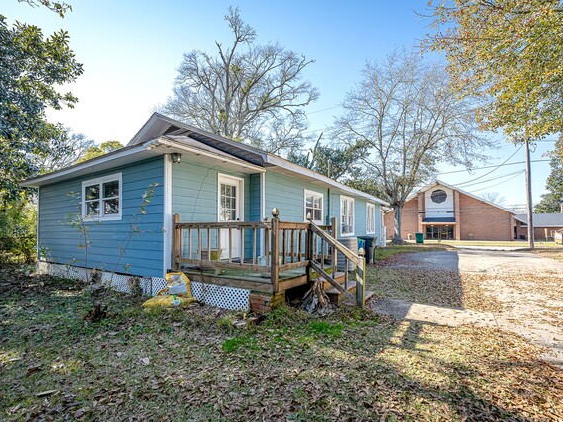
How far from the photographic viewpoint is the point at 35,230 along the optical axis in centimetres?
1154

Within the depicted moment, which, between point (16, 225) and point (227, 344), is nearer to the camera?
point (227, 344)

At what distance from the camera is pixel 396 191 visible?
2439 centimetres

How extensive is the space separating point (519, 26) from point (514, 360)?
20.6 feet

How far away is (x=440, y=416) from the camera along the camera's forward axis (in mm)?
2352

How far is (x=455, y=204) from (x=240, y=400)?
36137 mm

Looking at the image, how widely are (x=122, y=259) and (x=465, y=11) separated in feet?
31.1

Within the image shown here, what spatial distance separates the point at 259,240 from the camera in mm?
8063

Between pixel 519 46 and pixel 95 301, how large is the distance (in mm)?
9237

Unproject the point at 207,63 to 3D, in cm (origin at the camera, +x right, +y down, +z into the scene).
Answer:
(-556, -1105, 2270)

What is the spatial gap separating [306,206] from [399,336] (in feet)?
21.4

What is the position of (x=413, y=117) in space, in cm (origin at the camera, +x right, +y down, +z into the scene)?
(984, -700, 2261)

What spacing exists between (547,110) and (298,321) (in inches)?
295

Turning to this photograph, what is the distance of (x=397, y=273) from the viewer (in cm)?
962

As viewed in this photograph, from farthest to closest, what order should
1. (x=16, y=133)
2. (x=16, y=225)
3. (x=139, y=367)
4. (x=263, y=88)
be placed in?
(x=263, y=88) > (x=16, y=225) > (x=16, y=133) > (x=139, y=367)

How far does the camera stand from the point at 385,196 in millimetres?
27470

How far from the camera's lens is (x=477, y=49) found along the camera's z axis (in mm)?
6718

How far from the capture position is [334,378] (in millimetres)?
2934

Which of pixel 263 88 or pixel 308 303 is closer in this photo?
pixel 308 303

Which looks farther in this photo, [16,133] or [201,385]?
[16,133]

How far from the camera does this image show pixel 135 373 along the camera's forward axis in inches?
122

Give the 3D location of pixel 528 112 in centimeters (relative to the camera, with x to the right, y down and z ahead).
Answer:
(580, -233, 714)

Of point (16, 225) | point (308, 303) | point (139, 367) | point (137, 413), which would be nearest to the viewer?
point (137, 413)
